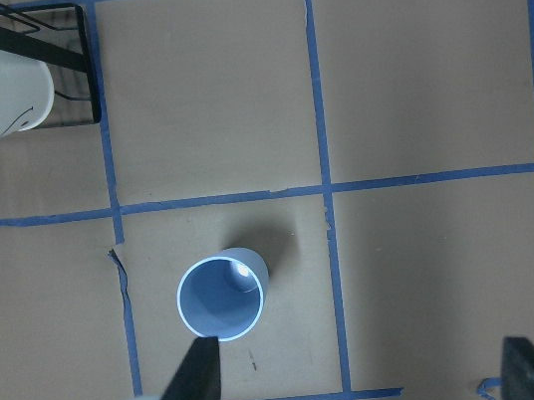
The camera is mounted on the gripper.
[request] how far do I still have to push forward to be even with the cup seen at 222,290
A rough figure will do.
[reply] around 13 inches
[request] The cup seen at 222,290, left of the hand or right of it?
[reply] left
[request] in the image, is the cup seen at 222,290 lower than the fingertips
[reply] no
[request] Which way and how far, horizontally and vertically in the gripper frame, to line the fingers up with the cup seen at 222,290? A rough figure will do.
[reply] left 5 inches; down 4 inches
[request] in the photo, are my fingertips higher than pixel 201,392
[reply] yes
